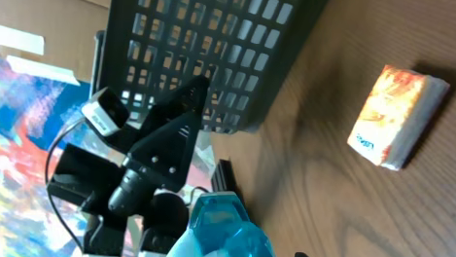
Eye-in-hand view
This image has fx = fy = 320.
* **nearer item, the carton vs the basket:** carton
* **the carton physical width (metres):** 0.052
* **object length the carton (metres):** 0.073
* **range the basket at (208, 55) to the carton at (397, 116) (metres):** 0.281
